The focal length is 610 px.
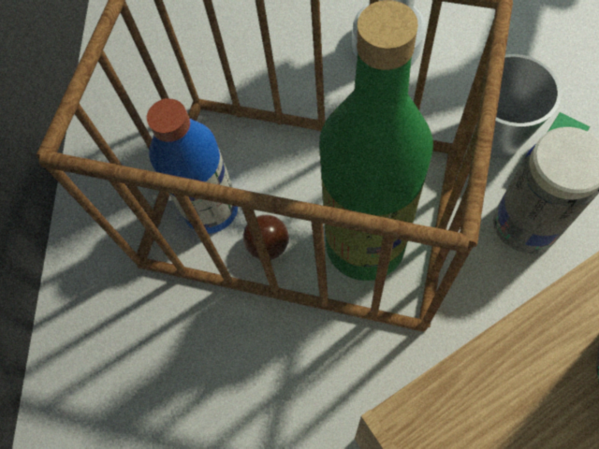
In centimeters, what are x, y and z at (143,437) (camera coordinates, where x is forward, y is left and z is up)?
(52.2, 13.4, -18.3)

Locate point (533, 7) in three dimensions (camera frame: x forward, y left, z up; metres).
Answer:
(0.675, -0.260, 0.242)

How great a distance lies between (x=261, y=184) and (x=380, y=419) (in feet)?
1.065

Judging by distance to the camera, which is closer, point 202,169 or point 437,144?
point 202,169

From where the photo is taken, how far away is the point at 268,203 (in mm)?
365

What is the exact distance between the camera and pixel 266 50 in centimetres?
52.7

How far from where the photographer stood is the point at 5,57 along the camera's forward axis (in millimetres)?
531

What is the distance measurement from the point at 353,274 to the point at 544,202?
0.575ft

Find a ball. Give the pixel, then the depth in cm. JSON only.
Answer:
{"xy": [270, 235], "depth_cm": 54.4}

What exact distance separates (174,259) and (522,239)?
1.006ft

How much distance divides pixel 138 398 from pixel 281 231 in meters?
0.194

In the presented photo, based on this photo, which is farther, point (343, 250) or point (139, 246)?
point (139, 246)

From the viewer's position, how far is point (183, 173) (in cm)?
48.3

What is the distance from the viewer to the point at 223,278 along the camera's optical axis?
1.781 feet

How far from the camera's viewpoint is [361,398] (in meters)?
0.524

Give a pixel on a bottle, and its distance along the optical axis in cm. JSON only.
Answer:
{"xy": [189, 159], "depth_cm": 47.7}

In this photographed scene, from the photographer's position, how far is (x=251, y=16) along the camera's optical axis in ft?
2.282

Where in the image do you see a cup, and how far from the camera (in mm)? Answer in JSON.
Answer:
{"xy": [522, 103], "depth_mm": 596}

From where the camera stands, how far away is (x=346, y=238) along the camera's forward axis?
18.90 inches

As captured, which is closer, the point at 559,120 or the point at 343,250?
the point at 343,250
